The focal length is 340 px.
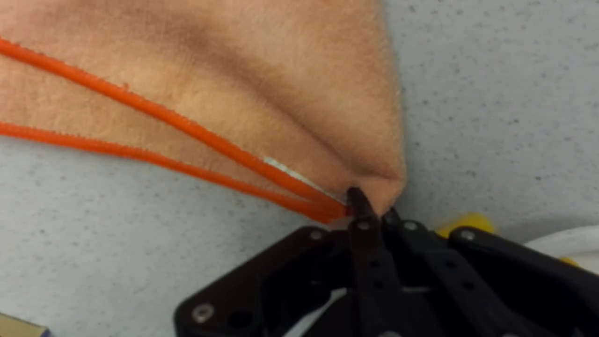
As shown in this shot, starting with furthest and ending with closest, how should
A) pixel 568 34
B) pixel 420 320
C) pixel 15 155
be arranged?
1. pixel 15 155
2. pixel 568 34
3. pixel 420 320

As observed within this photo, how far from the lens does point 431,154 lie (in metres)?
0.16

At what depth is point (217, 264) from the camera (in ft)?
0.61

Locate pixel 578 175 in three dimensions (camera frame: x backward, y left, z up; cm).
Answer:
(-16.6, -13.4, -0.3)

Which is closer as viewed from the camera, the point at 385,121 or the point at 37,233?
the point at 385,121

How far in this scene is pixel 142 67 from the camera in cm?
15.2

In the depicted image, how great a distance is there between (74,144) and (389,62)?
14.9cm

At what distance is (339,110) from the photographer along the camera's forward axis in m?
0.15

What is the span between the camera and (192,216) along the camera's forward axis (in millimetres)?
176

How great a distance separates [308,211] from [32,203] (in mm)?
140

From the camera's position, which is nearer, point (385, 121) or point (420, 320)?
point (420, 320)

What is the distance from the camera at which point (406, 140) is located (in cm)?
16.1

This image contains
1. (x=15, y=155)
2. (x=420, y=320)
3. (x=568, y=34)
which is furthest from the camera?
(x=15, y=155)

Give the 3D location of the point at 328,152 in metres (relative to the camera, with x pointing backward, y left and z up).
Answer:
(-0.161, -0.013, 0.008)

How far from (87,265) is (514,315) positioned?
0.20m

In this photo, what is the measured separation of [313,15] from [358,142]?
5.7 centimetres

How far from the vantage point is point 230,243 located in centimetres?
18.1

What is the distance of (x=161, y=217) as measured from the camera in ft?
0.58

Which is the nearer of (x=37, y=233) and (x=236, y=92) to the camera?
(x=236, y=92)

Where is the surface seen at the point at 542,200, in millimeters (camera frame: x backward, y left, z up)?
(-170, -120, -15)

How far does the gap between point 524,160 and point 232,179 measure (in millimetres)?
140

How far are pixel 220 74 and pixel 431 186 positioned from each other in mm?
113

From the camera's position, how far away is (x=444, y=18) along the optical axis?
143 millimetres
